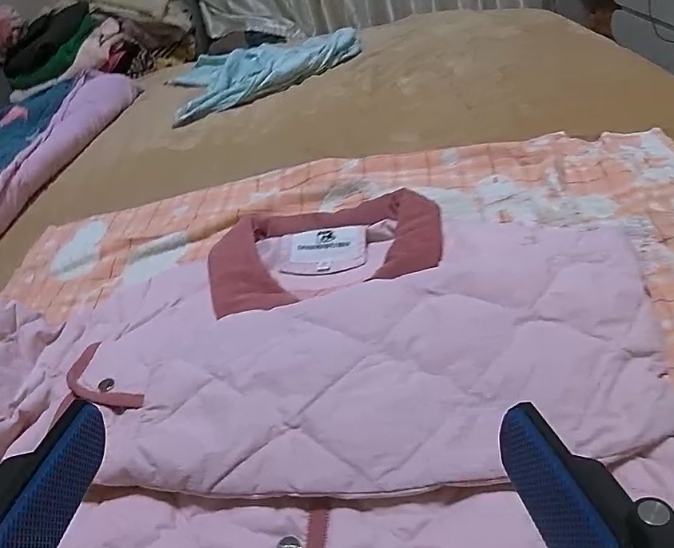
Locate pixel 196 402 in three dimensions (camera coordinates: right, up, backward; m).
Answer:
(-0.094, -0.087, -0.314)

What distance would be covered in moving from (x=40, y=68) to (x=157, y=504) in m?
2.03

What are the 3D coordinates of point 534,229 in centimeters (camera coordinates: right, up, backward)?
(18.8, 4.2, -43.9)

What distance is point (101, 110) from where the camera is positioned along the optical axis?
1.22 m

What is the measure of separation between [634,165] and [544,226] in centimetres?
18.9

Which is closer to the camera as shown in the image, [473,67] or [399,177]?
[399,177]

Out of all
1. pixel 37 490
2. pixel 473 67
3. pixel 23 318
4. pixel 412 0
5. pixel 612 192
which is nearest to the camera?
pixel 37 490

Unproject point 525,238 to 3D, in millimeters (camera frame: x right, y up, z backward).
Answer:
(175, 33, -431)

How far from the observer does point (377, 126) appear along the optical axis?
769 millimetres

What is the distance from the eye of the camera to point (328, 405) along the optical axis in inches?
11.69

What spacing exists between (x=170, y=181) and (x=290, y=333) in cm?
53.7

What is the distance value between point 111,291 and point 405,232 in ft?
1.19

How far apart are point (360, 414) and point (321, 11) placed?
258.3 cm

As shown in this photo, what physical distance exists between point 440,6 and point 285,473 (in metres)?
2.69

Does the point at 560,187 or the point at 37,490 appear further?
the point at 560,187

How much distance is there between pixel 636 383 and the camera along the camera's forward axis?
0.865 ft

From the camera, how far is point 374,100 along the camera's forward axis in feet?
2.89

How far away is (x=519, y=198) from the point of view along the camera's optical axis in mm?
522

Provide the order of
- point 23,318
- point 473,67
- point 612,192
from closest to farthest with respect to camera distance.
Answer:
point 23,318, point 612,192, point 473,67

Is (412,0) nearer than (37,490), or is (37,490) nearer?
(37,490)

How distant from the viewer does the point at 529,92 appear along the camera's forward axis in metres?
0.79

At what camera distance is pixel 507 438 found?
4.31 inches

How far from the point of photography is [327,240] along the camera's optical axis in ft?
1.65
